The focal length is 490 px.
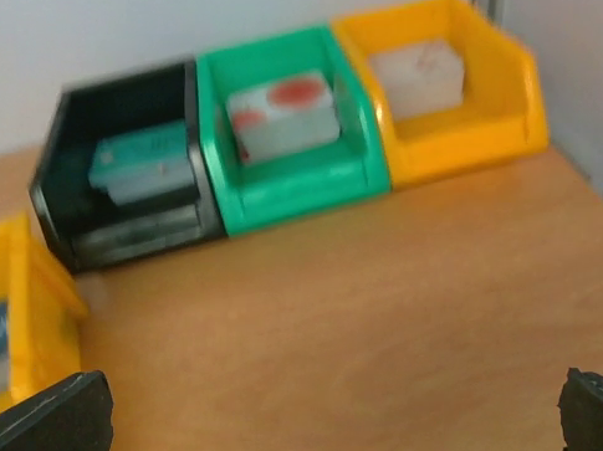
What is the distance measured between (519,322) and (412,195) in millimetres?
129

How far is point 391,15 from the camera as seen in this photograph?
436 mm

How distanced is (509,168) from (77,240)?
322mm

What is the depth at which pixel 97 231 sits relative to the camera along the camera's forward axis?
34.6 cm

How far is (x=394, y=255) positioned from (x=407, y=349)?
0.07 meters

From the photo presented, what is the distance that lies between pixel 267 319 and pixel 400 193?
0.470 ft

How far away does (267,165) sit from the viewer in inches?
16.82

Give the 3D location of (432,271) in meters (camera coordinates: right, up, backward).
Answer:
(0.087, -0.031, -0.320)

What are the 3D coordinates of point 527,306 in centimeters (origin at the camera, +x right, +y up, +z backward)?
(13.7, -4.9, -28.7)

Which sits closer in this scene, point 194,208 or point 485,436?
point 485,436

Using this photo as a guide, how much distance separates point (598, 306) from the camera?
0.28 metres

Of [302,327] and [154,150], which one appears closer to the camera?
[302,327]

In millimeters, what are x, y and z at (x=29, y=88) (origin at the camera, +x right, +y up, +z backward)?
(-271, 137, -502)

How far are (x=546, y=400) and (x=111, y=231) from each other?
0.29 meters

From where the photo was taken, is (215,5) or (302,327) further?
(215,5)

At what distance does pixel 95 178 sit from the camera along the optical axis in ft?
1.36

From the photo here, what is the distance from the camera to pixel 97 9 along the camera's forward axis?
1.518 ft

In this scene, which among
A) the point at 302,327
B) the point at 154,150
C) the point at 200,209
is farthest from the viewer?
the point at 154,150

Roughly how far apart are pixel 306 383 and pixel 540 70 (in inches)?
14.17

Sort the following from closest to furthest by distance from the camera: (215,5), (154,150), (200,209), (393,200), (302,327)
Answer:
(302,327)
(200,209)
(393,200)
(154,150)
(215,5)

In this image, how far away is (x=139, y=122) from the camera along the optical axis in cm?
45.4

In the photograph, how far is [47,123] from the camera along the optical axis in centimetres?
52.9

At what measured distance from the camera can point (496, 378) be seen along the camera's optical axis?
261 mm
